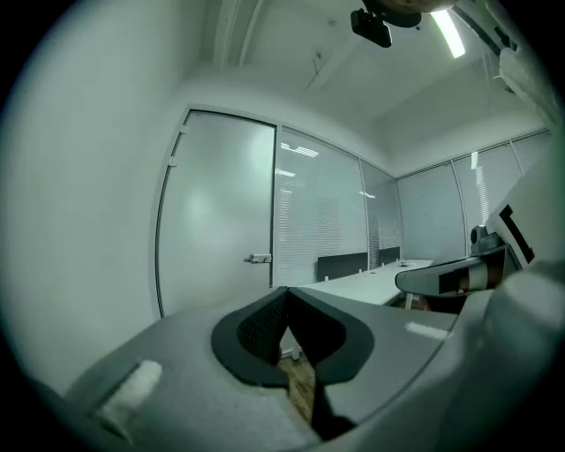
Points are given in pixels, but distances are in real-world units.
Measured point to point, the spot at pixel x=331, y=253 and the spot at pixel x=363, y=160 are 157 cm apart.
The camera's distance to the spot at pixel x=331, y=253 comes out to 128 cm.
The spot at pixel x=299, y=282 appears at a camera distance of 110 cm.
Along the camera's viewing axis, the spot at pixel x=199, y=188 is 87 cm out.
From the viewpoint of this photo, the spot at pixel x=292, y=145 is 126 cm away.
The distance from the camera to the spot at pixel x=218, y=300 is 83 cm.
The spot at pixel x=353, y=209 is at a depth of 151 cm.
